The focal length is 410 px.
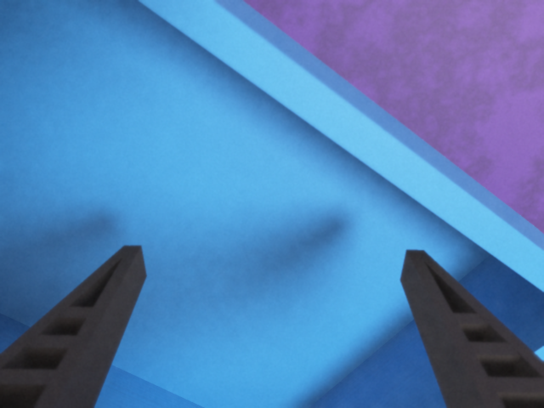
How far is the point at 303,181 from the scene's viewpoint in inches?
5.06

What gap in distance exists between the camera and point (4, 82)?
0.382 ft

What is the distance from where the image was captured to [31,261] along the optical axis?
0.15 m

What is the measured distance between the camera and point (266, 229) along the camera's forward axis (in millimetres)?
137

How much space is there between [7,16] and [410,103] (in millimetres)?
113

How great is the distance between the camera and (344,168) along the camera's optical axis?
126mm

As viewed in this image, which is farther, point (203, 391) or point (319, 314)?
point (203, 391)

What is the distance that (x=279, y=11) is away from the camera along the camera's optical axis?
0.11 meters

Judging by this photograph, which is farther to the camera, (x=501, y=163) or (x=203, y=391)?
(x=203, y=391)

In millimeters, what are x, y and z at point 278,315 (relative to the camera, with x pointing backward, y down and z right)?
(-155, 42, 2)

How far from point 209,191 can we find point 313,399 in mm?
106

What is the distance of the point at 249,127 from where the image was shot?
0.396 feet

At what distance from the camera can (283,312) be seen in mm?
154

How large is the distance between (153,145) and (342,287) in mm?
81

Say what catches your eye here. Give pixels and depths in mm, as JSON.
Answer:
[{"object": "tray", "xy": [235, 208], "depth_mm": 134}]

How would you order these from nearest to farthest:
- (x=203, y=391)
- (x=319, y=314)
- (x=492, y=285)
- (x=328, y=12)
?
1. (x=328, y=12)
2. (x=492, y=285)
3. (x=319, y=314)
4. (x=203, y=391)

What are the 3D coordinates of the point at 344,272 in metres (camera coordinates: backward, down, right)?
(-0.144, 0.024, 0.026)

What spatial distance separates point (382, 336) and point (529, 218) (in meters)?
0.07
